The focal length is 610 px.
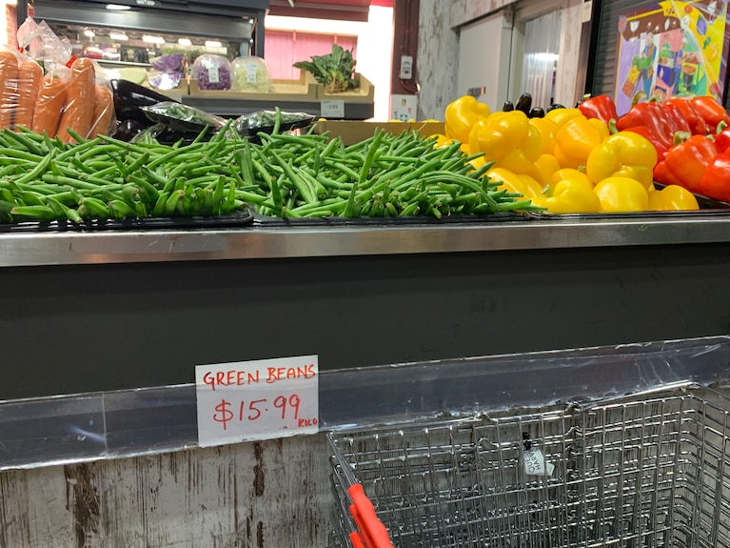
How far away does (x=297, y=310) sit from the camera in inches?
40.1

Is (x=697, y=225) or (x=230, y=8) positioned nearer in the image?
(x=697, y=225)

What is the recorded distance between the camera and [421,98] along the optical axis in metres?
6.27

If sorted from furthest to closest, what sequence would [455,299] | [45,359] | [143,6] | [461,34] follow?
[461,34]
[143,6]
[455,299]
[45,359]

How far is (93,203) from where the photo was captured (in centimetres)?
91

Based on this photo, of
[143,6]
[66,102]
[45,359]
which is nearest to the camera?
[45,359]

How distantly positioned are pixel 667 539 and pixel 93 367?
1.18 meters

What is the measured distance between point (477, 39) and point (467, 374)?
5112 millimetres

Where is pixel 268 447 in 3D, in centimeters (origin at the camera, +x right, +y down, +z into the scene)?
(-17, 31, 109)

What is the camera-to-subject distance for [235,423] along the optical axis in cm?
102

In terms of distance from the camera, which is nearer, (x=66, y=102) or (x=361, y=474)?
(x=361, y=474)

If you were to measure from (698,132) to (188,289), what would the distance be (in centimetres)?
179

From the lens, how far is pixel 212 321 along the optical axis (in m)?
0.98

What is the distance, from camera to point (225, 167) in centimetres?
120

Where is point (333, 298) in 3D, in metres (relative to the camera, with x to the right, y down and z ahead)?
(-0.05, 0.04, 1.03)

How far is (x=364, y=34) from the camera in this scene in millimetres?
7860

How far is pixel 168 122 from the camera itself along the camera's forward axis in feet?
5.15

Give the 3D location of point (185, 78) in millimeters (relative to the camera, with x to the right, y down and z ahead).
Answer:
(-1175, -1274, 3987)

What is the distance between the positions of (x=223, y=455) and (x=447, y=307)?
475mm

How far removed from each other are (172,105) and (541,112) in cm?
118

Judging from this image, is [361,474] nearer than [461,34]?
Yes

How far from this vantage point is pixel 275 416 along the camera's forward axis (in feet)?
3.40

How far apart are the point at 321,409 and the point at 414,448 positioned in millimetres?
180
